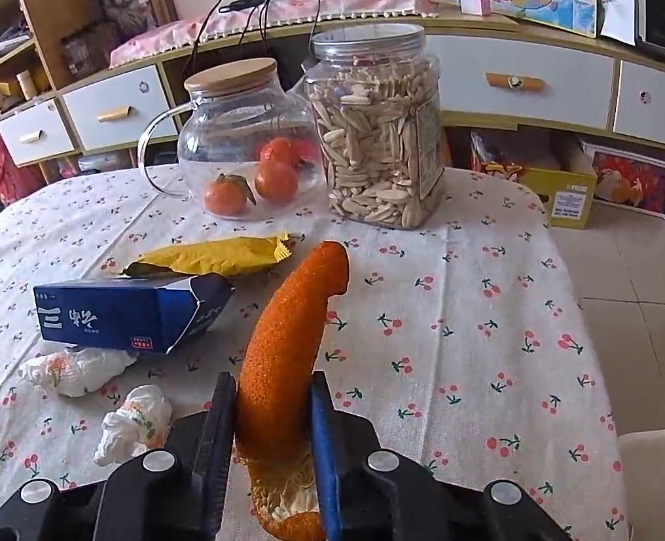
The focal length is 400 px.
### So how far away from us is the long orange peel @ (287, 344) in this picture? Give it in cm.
approximately 11.0cm

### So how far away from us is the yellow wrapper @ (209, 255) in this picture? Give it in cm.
approximately 26.5cm

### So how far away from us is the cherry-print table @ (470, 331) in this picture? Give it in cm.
approximately 23.8cm

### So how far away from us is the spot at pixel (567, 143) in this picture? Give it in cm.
approximately 88.0cm

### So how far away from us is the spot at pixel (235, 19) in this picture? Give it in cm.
approximately 77.5cm

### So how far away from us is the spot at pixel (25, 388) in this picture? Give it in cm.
approximately 22.7cm

